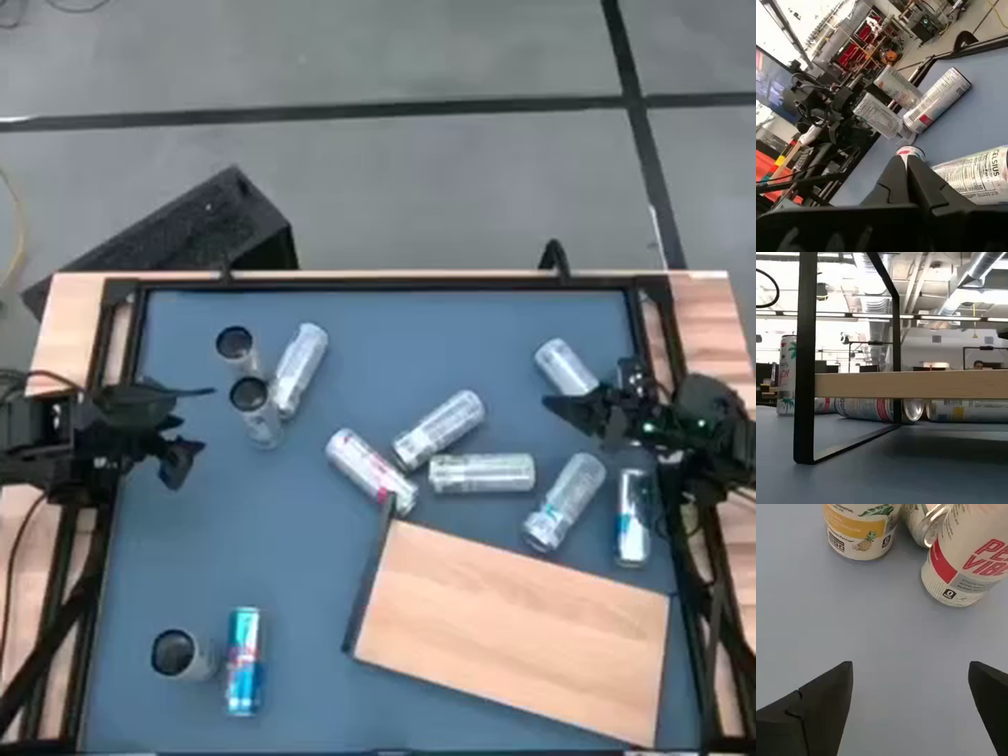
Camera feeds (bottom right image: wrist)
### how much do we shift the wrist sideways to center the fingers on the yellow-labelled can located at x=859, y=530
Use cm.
3.2 cm left, roughly.

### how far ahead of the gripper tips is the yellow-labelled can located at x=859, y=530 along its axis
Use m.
The yellow-labelled can located at x=859, y=530: 0.072 m.

